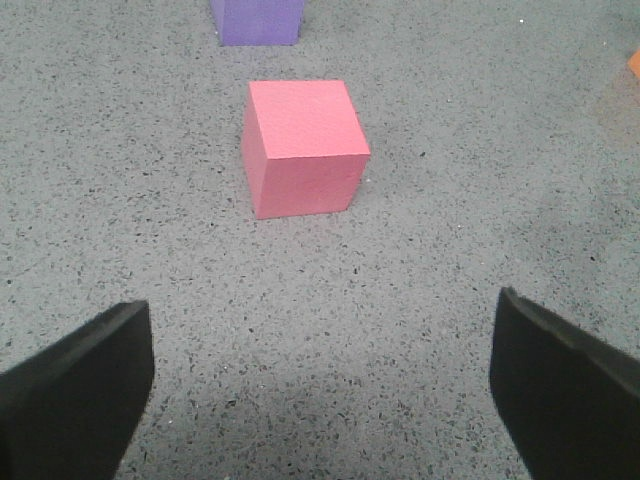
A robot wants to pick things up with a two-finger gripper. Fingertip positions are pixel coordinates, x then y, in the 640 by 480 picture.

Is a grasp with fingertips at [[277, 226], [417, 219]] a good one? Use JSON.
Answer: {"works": false, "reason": "misses"}

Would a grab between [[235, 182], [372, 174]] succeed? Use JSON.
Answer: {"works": true}

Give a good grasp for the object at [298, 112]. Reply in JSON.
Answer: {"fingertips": [[235, 121], [364, 186]]}

